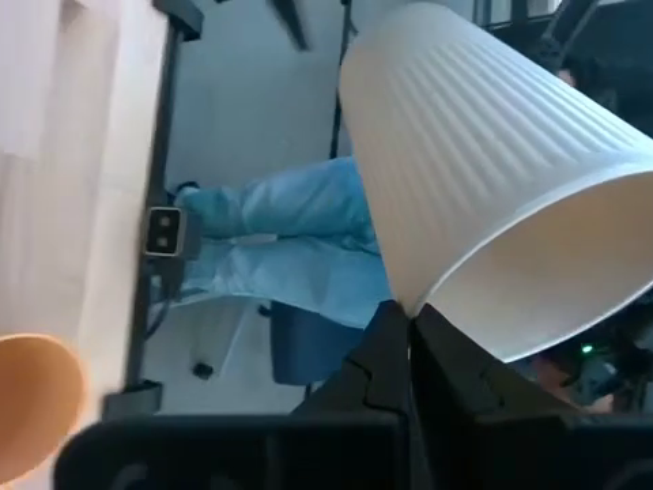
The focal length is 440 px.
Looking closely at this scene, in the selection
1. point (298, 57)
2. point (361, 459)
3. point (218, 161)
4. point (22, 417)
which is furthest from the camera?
point (298, 57)

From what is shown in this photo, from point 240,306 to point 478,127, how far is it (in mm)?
1643

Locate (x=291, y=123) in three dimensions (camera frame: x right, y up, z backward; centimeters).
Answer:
(-16.3, 59.0, -216.1)

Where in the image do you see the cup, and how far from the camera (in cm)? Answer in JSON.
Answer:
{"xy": [499, 192], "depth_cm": 8.9}

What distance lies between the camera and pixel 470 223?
0.090 metres

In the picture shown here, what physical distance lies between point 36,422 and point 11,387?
0.035m

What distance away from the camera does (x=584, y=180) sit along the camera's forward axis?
0.082 m

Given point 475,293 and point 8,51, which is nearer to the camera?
point 475,293

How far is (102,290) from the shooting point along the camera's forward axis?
15.43 inches

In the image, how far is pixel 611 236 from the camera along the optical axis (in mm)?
130

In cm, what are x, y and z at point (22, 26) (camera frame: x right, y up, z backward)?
(-21.7, 15.7, -33.6)

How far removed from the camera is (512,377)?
0.065 metres

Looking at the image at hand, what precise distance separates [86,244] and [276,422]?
0.393m

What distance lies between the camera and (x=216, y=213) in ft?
3.738

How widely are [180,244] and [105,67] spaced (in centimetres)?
16.1

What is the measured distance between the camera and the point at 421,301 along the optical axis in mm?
95

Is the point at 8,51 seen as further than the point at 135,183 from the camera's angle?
No

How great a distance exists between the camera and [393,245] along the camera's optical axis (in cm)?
10.9
